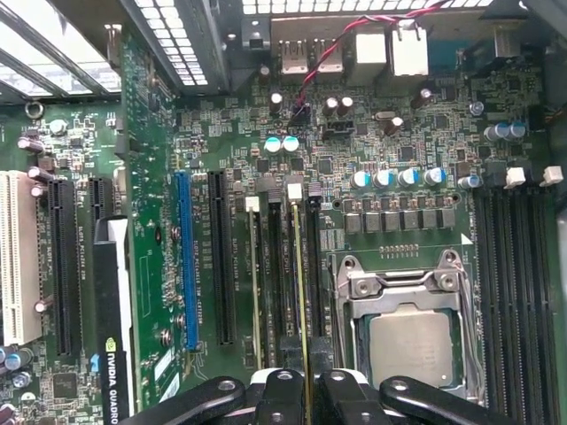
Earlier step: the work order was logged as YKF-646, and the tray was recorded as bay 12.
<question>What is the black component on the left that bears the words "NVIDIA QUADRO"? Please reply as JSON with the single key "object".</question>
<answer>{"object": "graphics card"}</answer>
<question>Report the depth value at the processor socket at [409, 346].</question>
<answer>18 cm.</answer>
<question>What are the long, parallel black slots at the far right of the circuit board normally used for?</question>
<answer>They are normally used to hold a computer's memory modules.</answer>
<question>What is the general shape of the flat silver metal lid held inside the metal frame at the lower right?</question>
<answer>The lid is roughly square.</answer>
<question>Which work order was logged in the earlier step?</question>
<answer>Work order YKF-646</answer>
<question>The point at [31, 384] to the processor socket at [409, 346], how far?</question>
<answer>20 cm.</answer>
